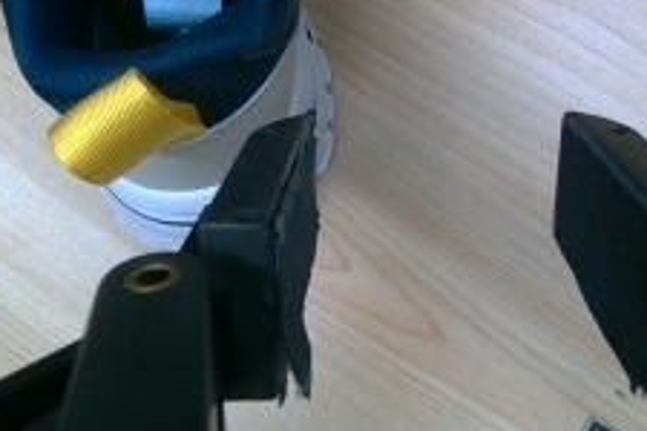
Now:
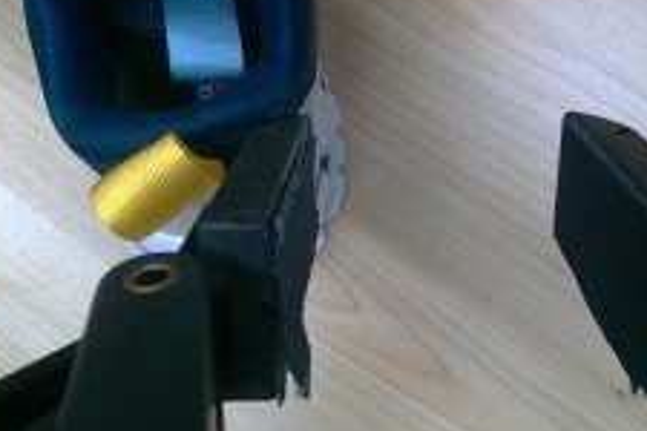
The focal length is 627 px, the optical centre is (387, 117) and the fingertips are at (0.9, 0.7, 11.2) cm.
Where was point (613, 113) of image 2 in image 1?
[613, 69]
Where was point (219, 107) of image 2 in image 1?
[189, 46]
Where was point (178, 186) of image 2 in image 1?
[144, 127]
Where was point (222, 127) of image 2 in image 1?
[191, 67]
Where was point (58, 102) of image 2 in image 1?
[24, 44]
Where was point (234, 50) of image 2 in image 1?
out of view
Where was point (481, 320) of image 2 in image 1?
[474, 279]
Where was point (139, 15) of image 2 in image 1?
out of view
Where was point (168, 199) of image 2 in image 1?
[133, 141]
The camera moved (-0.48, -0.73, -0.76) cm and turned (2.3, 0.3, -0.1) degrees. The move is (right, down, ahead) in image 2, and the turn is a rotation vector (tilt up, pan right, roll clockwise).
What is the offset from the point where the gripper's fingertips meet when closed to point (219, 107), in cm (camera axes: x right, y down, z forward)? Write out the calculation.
Match in image 1: (189, 46)
Lens distortion: small
With the camera's turn undone = (189, 46) rotated by (-2.3, -0.3, 0.1) degrees = (186, 71)
Disparity in y = 71 - 107 = -36 px
Pixels from centre = 71 - 117 = -46 px
Depth = (focal length * move down - pixels from centre * move ahead) / disparity = (627 * (-0.73) - (-46) * (-0.76)) / (-36) = (-457.71 - 34.96) / (-36) = -492.67 / (-36) = 13.7 cm
Right of the camera = (x - centre x) * depth / focal length = (219 - 387) * 13.7 / 627 = -3.7 cm
Down from the camera = (y - centre y) * depth / focal length = (107 - 117) * 13.7 / 627 = -0.2 cm
Offset = (right, down, depth) - fingertips = (-3.7, -0.2, 13.7) - (0.9, 0.7, 11.2) = (-4.6, -0.9, 2.5) cm
Would closing now pinch that exact spot? no
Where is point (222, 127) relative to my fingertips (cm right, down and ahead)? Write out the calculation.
Match in image 1: (191, 67)
Lens distortion: small
With the camera's turn undone = (191, 67) rotated by (-2.3, -0.3, 0.1) degrees = (188, 92)
Disparity in y = 92 - 127 = -35 px
Pixels from centre = 92 - 117 = -25 px
Depth = (focal length * move down - pixels from centre * move ahead) / disparity = (627 * (-0.73) - (-25) * (-0.76)) / (-35) = (-457.71 - 19) / (-35) = -476.71 / (-35) = 13.6 cm
Right of the camera = (x - centre x) * depth / focal length = (222 - 387) * 13.6 / 627 = -3.6 cm
Down from the camera = (y - centre y) * depth / focal length = (127 - 117) * 13.6 / 627 = 0.2 cm
Offset = (right, down, depth) - fingertips = (-3.6, 0.2, 13.6) - (0.9, 0.7, 11.2) = (-4.5, -0.5, 2.4) cm
Would closing now pinch that exact spot? no
